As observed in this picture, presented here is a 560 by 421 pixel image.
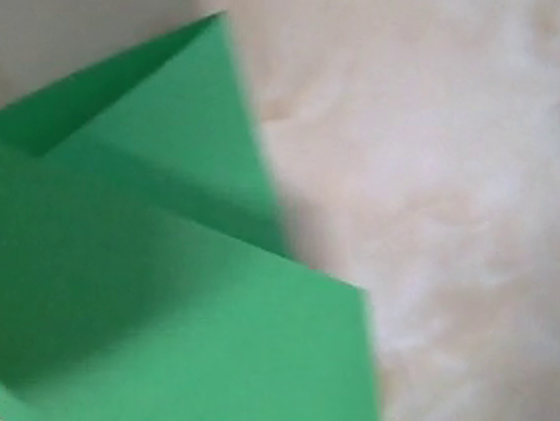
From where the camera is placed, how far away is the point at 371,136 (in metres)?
0.169

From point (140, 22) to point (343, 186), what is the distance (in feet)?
0.195

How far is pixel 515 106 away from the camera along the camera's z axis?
199 mm

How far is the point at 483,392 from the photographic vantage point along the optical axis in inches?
8.65

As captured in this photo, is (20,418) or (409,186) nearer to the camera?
(20,418)

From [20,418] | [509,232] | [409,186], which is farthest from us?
[509,232]

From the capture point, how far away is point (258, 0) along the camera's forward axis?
142 mm

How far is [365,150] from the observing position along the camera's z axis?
6.66 inches

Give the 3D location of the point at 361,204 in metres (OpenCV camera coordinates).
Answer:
(0.017, -0.001, 0.172)

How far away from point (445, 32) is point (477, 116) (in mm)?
24

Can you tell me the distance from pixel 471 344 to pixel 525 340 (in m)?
0.024

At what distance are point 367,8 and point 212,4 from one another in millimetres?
38

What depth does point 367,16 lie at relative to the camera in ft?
0.526

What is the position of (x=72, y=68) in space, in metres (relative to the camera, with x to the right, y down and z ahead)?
(-0.033, -0.023, 0.122)

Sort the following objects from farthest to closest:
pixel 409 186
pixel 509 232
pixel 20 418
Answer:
pixel 509 232 > pixel 409 186 > pixel 20 418

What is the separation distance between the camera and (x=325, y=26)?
0.505 ft

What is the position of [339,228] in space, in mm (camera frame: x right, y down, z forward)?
(12, 4, 170)

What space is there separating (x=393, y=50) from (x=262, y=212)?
0.046 metres

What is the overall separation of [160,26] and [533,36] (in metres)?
0.106

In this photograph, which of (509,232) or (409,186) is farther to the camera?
(509,232)

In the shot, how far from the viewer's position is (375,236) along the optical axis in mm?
177

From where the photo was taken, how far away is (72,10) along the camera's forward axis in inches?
4.70
